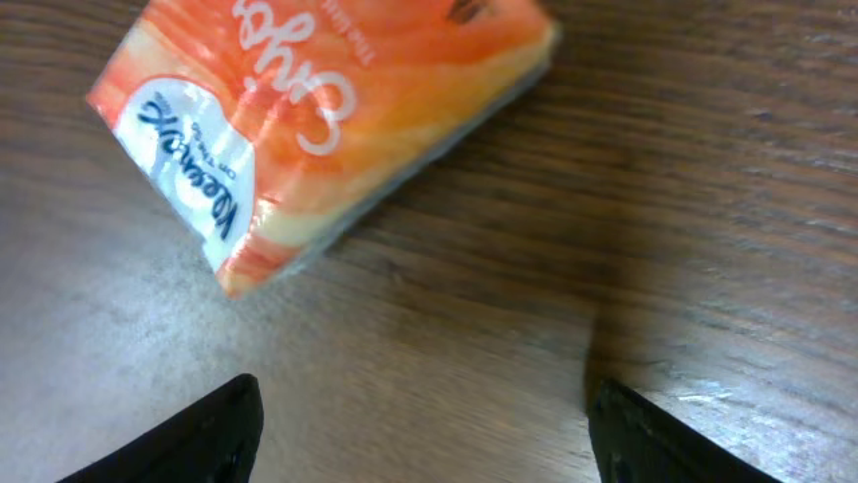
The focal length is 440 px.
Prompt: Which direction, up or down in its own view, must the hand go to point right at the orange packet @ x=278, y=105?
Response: Up

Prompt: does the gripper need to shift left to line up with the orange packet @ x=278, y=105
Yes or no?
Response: Yes

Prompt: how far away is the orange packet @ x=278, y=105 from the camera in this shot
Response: 0.068 m

